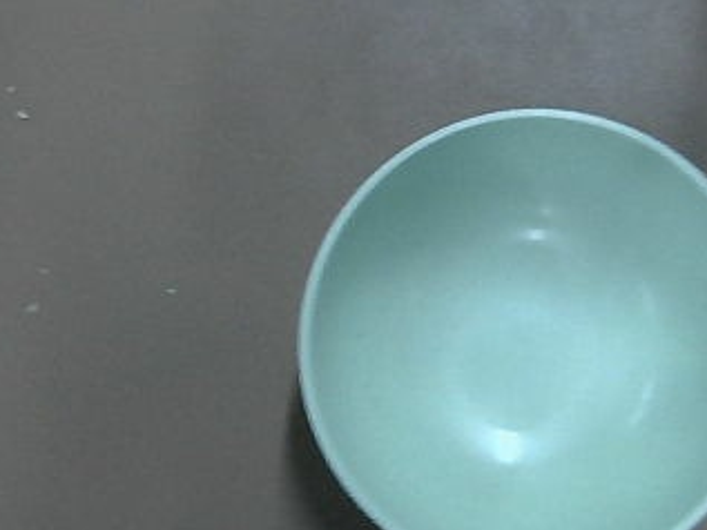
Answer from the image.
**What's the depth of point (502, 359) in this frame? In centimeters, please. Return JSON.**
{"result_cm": 33.6}

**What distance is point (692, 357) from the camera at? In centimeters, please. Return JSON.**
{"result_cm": 31.1}

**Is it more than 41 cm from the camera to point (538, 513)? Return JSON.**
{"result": false}

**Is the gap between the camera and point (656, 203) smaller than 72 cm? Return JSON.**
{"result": true}

